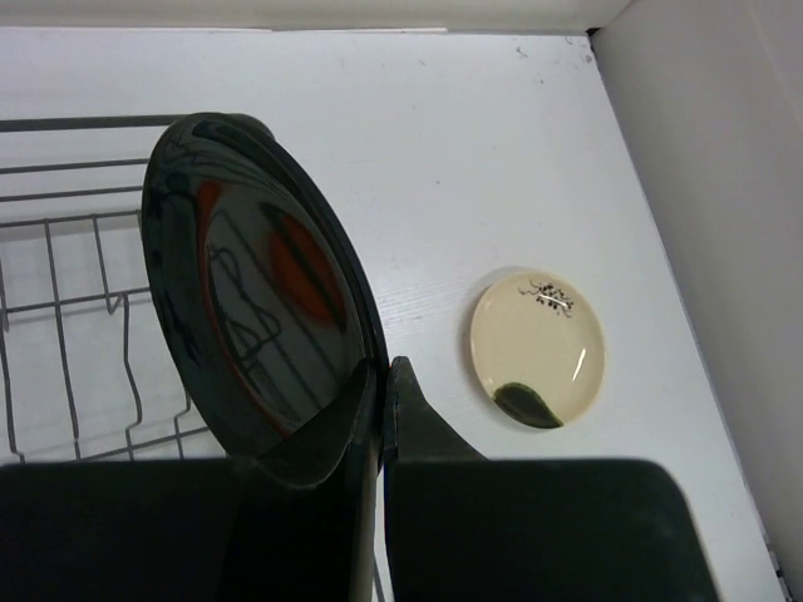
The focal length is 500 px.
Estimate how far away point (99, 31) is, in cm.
41.6
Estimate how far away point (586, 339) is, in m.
0.498
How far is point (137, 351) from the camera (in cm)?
37.1
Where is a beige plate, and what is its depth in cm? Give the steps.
Position in the image: (536, 332)
Endpoints: (537, 272), (537, 427)
Apparent size = 427 - 272 = 155 px
Physical size ≈ 14.9 cm
Depth = focal length · physical size / apparent size = 500 · 14.9 / 155 = 48.1 cm
